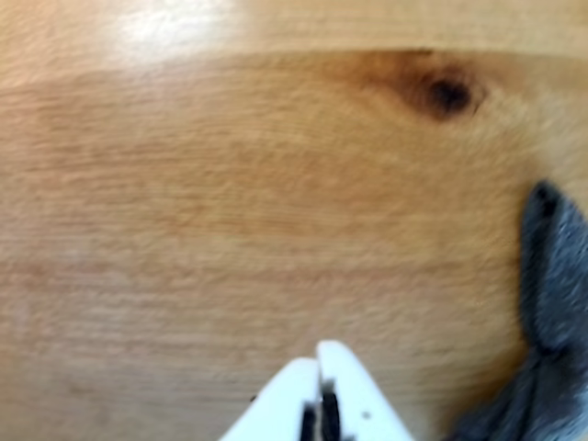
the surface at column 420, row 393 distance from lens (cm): 12
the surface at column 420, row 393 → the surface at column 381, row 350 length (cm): 3
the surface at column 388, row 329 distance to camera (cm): 11
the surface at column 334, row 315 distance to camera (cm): 12
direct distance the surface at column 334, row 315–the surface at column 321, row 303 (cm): 1
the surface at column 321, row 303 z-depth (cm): 12
